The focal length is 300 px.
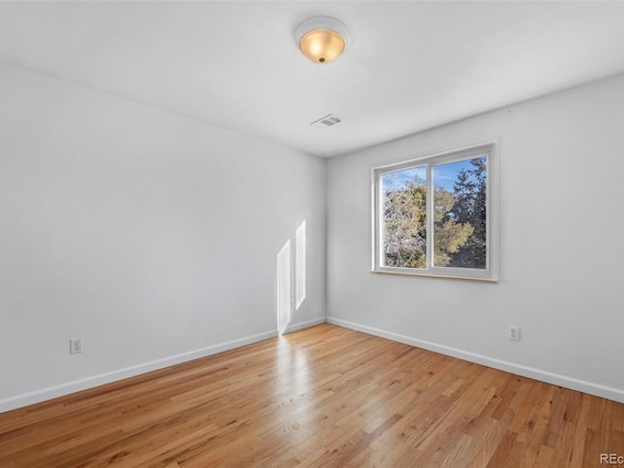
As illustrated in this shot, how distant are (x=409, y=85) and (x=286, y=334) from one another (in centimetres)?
314

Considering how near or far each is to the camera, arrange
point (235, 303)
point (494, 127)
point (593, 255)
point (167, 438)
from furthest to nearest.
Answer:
point (235, 303), point (494, 127), point (593, 255), point (167, 438)

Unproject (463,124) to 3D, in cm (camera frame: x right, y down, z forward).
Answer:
(156, -112, 308)

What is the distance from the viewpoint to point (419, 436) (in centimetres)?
185

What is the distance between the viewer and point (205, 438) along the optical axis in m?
1.87

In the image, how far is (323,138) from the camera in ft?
12.2

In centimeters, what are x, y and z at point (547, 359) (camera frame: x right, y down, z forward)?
(200, 106, 252)

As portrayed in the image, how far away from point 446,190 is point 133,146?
316 centimetres

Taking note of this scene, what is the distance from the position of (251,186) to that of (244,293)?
128cm

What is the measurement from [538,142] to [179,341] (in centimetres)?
381

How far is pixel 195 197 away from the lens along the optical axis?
3184mm

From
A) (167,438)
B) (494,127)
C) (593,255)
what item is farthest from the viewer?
(494,127)

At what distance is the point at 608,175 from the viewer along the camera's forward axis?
7.44ft

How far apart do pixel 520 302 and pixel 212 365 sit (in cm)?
293

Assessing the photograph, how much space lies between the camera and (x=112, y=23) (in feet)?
6.02

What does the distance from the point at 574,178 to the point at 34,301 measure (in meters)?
4.30

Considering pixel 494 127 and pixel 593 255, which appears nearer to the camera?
pixel 593 255

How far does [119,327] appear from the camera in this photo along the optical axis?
8.83 ft

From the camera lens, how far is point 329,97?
2.66m

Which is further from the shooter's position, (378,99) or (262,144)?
(262,144)

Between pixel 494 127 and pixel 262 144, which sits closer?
pixel 494 127

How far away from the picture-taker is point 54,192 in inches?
95.0

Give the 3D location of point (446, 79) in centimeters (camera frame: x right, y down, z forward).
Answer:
(106, -121, 235)
